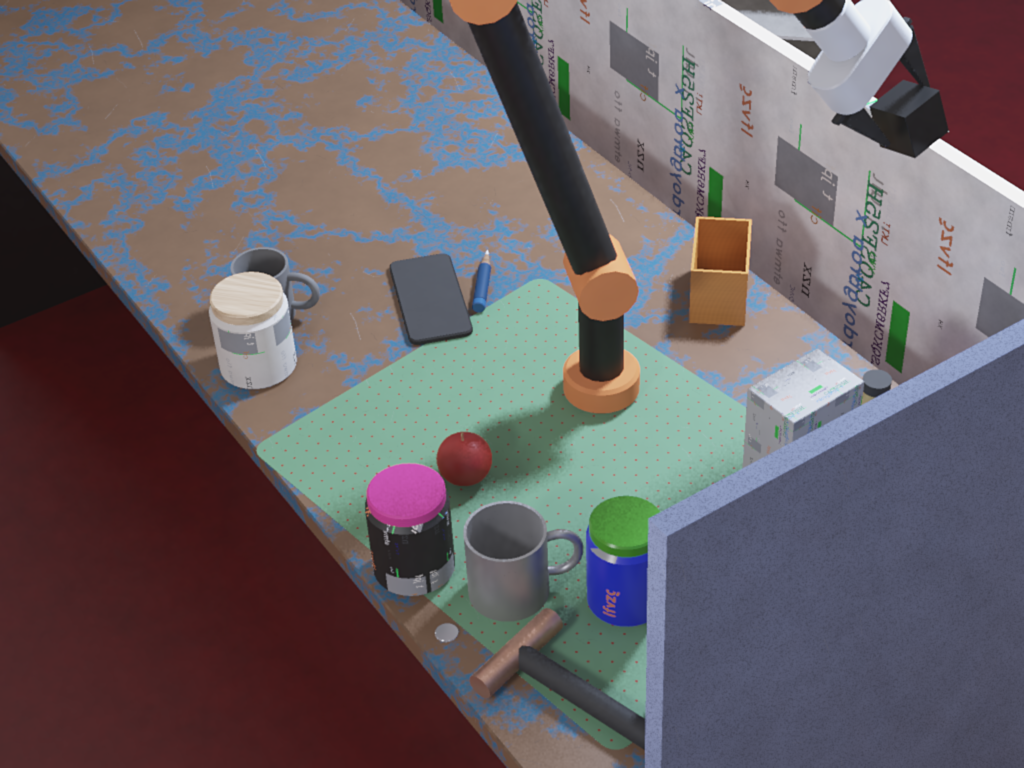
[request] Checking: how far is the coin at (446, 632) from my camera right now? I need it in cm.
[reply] 178
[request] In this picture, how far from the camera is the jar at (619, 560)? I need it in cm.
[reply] 171
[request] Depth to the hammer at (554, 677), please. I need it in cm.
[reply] 170
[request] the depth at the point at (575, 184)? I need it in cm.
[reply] 182
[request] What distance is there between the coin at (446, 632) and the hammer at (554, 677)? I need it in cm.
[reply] 13
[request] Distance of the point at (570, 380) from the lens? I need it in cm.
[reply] 201
